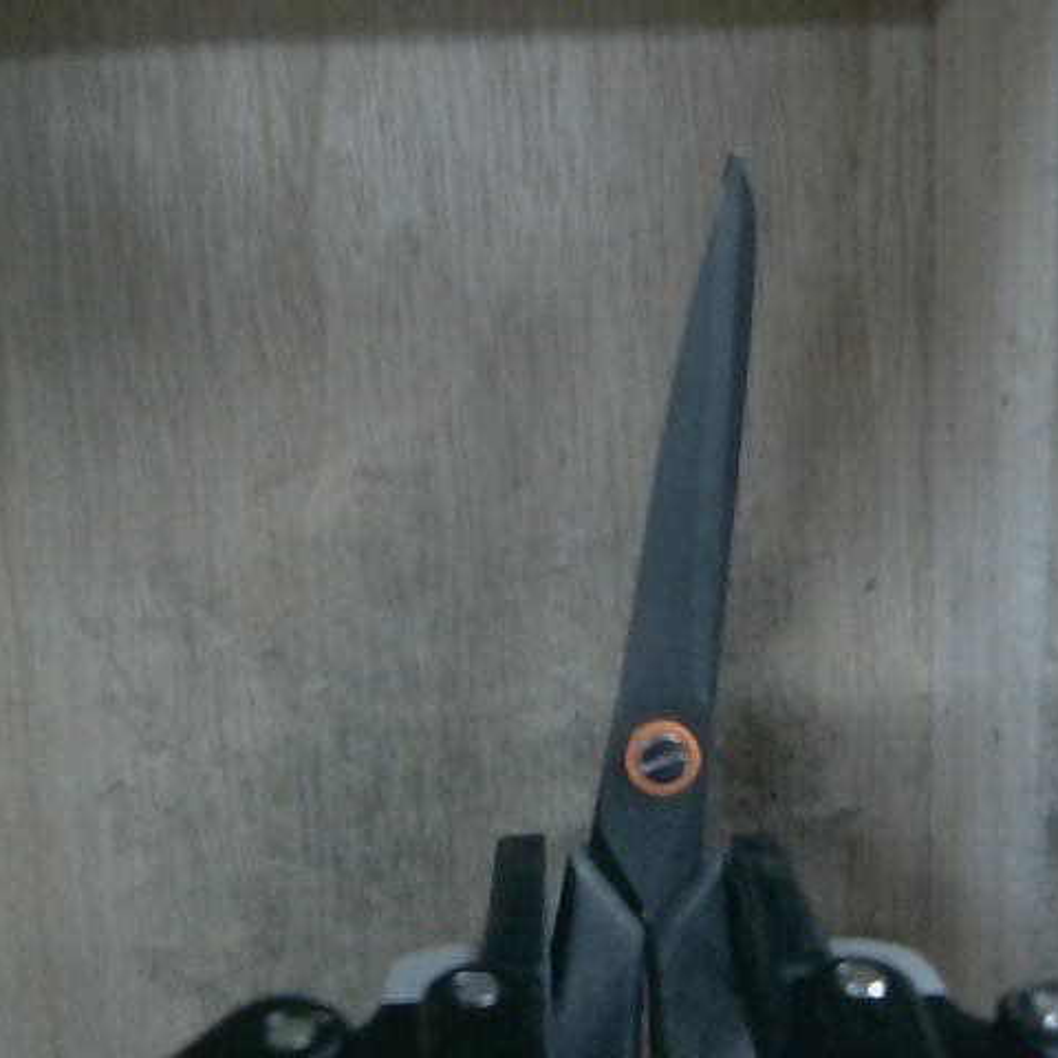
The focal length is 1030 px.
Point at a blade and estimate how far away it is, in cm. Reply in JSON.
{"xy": [649, 832], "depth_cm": 14.2}
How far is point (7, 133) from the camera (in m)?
0.161
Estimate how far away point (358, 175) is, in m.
0.165
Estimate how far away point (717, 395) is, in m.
0.135
